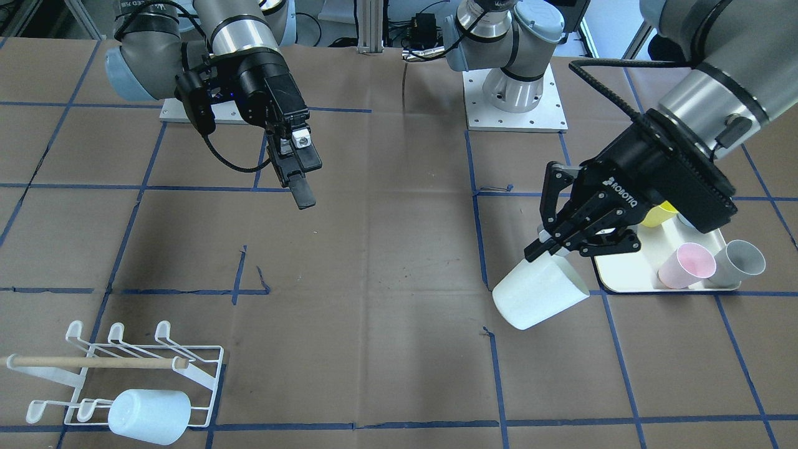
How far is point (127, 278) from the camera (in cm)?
84.3
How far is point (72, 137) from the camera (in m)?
1.006
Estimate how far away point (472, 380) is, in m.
0.778
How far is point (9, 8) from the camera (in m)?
2.301
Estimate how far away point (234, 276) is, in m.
0.860
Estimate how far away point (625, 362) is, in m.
0.810
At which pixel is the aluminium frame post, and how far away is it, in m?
(370, 12), 1.090 m
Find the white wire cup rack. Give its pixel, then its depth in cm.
(108, 371), 75.3 cm
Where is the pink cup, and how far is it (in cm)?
(692, 263), 87.3 cm
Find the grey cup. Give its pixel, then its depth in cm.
(738, 260), 88.0 cm
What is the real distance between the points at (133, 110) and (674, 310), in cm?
128.9
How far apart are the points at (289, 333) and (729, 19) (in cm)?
75.1
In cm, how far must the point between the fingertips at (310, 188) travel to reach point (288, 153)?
6.1
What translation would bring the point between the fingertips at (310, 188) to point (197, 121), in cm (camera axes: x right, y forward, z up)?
-13.6, 1.9, 8.0
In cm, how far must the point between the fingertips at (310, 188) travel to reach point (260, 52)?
17.1
